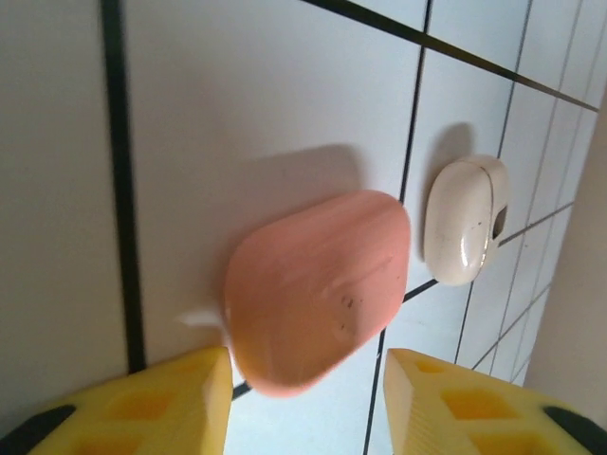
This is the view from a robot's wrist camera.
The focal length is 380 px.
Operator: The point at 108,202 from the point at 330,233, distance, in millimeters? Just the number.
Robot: 45
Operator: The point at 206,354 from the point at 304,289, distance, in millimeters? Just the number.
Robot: 28
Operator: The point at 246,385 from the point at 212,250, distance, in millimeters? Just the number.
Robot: 43
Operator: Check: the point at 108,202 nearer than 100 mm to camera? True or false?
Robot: True
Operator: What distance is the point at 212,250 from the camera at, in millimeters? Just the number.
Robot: 84
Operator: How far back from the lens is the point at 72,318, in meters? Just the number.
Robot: 0.066
